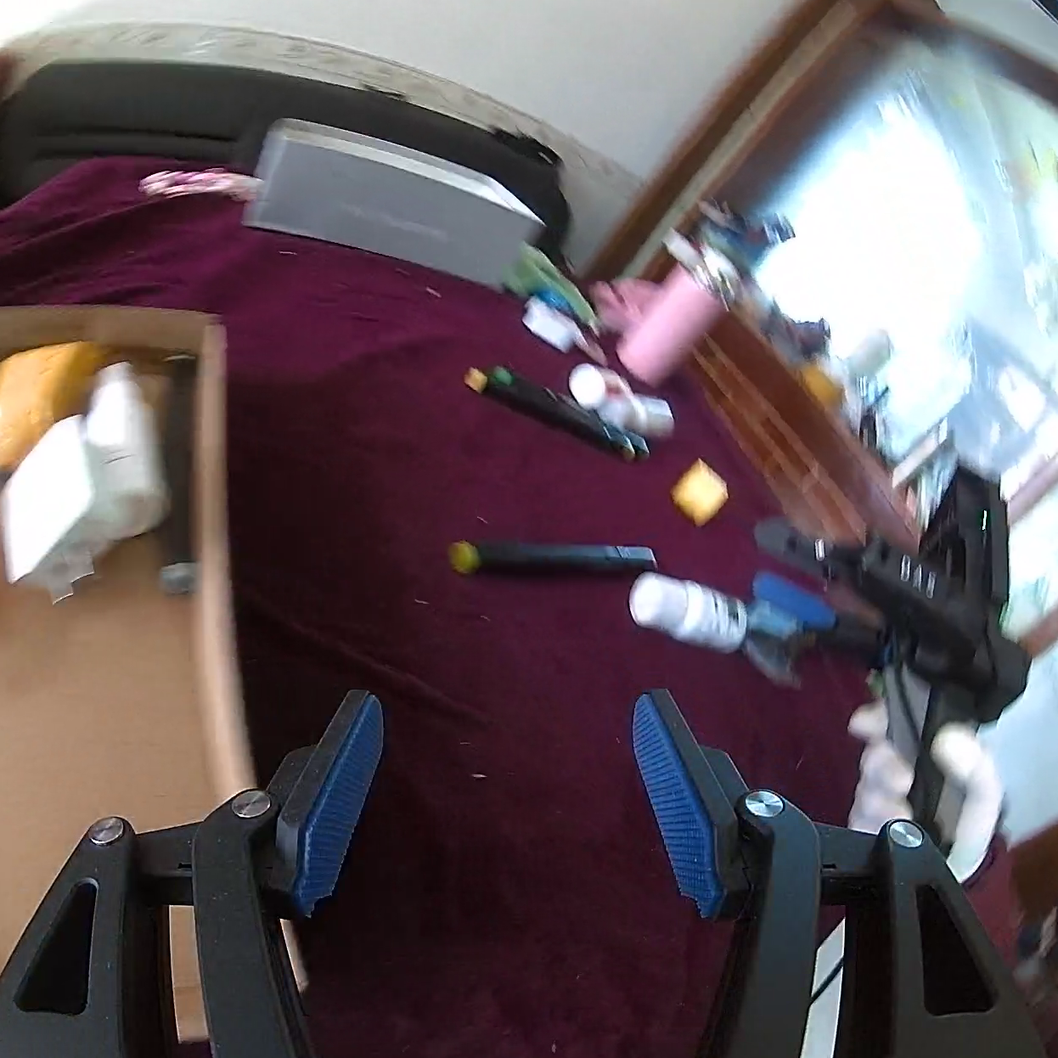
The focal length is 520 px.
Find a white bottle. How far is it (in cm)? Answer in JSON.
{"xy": [696, 614], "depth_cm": 29.1}
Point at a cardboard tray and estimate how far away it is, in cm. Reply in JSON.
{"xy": [102, 702], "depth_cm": 13.3}
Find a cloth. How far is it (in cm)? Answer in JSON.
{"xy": [508, 940], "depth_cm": 15.6}
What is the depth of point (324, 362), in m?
0.30
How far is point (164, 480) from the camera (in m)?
0.18
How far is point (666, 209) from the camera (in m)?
1.38
